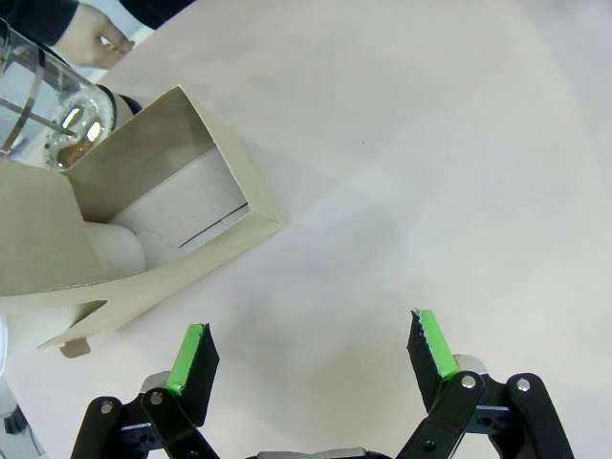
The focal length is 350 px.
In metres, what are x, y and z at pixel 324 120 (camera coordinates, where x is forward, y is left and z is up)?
(0.246, -0.014, 0.085)

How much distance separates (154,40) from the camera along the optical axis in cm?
27.7

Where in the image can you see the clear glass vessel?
(43, 96)

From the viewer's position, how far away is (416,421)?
21.9 centimetres

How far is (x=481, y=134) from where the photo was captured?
0.229m

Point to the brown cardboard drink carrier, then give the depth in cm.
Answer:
[163, 183], 26.0 cm

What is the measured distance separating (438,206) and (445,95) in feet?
0.286

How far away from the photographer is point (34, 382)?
27.1 centimetres

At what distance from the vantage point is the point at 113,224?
10.40 inches

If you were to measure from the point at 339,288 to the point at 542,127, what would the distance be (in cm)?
20.5

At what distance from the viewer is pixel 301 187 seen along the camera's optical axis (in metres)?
0.245

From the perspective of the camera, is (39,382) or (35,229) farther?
(39,382)

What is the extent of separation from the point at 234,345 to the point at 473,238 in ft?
0.619

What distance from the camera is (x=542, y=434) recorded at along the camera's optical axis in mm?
62

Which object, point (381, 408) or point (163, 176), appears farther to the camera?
point (163, 176)

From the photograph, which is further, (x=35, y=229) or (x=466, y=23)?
(x=466, y=23)

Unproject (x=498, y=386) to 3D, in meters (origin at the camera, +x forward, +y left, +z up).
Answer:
(0.088, -0.060, -0.047)

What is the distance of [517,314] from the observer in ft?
0.705

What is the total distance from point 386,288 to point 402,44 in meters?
0.191
